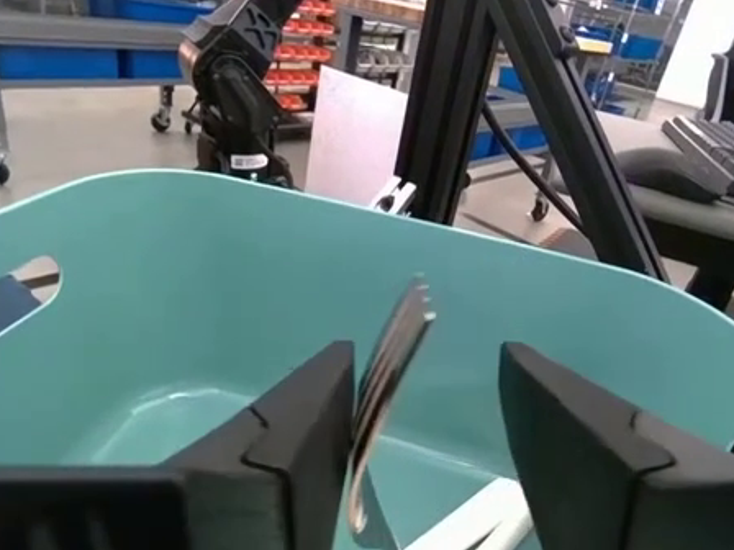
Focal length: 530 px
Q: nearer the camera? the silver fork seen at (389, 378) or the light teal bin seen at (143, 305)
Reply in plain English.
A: Closer: the silver fork
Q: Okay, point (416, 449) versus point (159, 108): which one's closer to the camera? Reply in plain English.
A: Point (416, 449), I think.
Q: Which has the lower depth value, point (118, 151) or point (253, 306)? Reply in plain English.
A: Point (253, 306) is the nearer one.
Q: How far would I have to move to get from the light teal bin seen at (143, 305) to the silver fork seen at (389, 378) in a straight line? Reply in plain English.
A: Best guess: 18.9 cm.
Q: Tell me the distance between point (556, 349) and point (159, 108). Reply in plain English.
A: Around 316.4 cm.
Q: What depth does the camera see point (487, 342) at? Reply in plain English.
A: I'd say 25.0 cm.
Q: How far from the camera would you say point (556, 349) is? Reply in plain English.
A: Roughly 24.4 cm from the viewpoint.
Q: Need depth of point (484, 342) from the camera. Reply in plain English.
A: Maybe 25.0 cm.
